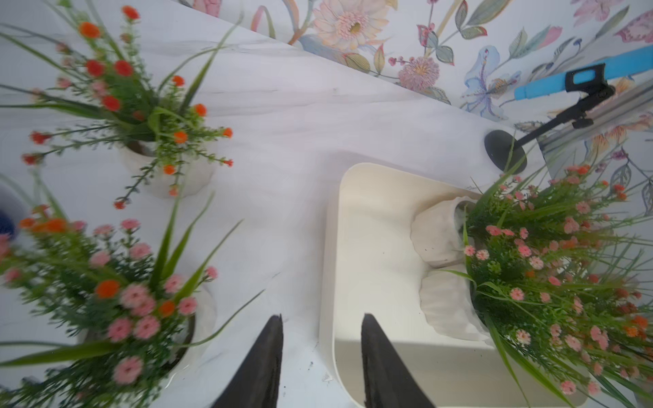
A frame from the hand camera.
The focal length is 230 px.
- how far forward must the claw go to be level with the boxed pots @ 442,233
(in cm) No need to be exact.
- Approximately 21cm.
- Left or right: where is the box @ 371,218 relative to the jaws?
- Right.
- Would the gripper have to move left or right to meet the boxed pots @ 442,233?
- Right.
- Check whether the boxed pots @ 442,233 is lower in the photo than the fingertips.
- No.
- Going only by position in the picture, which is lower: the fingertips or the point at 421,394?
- The point at 421,394.
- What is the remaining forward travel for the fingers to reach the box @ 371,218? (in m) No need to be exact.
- Approximately 0.25m.
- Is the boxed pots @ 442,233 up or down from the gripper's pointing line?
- Down.
